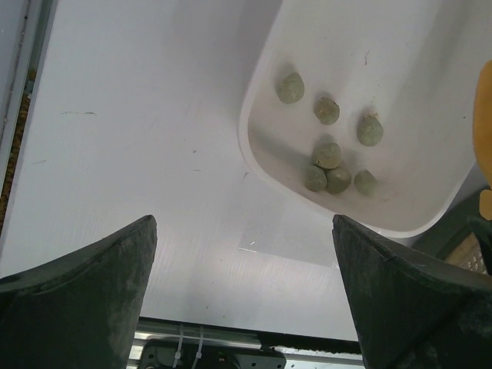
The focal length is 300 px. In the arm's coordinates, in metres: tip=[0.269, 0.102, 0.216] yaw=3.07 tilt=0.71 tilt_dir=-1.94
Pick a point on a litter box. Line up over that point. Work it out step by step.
Litter box: pixel (403, 61)
Spot straight below the gripper: (203, 166)
Offset right in the picture ≈ 0.256 m
Offset up in the picture ≈ 0.123 m
Picture right, in the arm's axes = (cos(yaw), sin(yaw)) = (cos(3.07), sin(3.07)) = (-0.997, 0.072)
Picture up, in the arm's axes = (-sin(yaw), cos(yaw)) = (-0.072, -0.997)
Move = offset right × picture right + offset up × picture up = 0.256 × (-0.997, 0.072) + 0.123 × (-0.072, -0.997) = (-0.264, -0.104) m
New position = tip + move = (0.269, 0.102) + (-0.264, -0.104) = (0.005, -0.002) m
Distance to move = √((-0.264)² + (-0.104)²) = 0.284 m
Lined up before moving (within 0.02 m)? 0.284 ≥ 0.02, so no
